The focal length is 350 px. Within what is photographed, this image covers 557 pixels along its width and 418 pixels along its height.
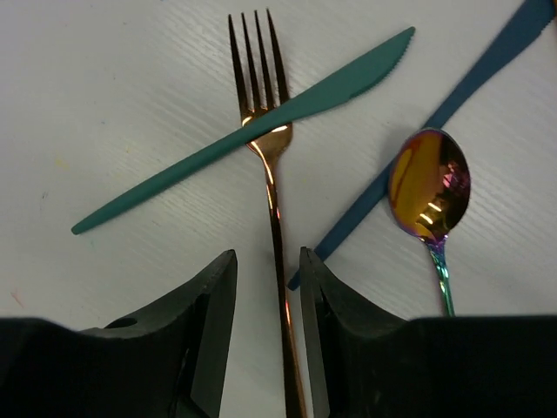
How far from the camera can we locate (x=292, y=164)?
164 millimetres

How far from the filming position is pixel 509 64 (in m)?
0.146

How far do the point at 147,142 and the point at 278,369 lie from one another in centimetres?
13.7

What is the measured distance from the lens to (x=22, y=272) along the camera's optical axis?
0.191 meters

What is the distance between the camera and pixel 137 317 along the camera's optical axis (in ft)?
0.252

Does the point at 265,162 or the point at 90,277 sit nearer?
the point at 265,162

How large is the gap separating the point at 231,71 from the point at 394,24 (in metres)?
0.075

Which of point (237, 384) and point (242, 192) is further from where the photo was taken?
point (237, 384)

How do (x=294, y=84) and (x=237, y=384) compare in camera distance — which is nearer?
(x=294, y=84)

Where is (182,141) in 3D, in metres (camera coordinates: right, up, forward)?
(-0.048, 0.034, 0.167)

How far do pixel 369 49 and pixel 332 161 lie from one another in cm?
5.2

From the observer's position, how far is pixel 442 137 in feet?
0.439

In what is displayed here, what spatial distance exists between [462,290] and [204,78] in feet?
0.526

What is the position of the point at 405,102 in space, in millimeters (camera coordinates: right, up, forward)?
(56, 49, 153)

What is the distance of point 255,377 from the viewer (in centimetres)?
18.8

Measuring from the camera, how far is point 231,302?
0.425ft

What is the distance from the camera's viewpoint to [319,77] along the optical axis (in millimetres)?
155
